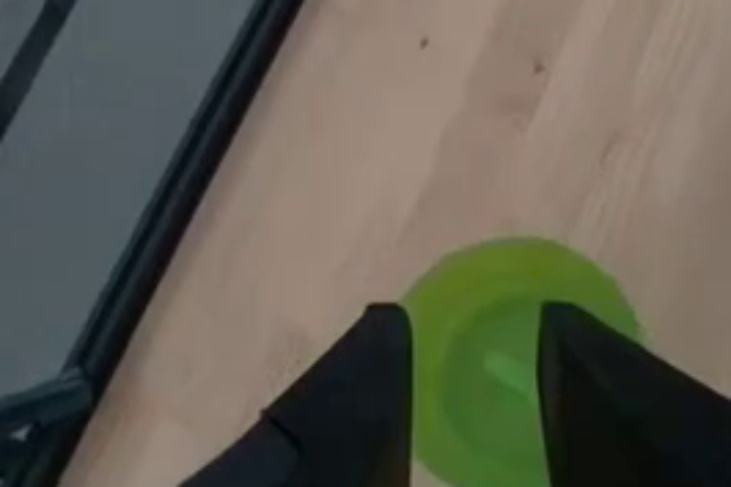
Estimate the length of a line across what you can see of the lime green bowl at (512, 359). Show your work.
True size ≈ 12.7 cm
Edges: (431, 472), (566, 245)
Size in the image = √((566 - 431)² + (472 - 245)²) = 264 px
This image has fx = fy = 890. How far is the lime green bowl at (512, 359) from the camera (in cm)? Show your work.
Distance = focal length × true size / size in the image = 890 × 12.7 / 264 = 42.8 cm
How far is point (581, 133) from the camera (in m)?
0.482
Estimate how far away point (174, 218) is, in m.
0.520
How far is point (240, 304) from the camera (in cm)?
50.2
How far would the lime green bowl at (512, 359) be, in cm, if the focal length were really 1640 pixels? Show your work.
Distance = focal length × true size / size in the image = 1640 × 12.7 / 264 = 78.9 cm
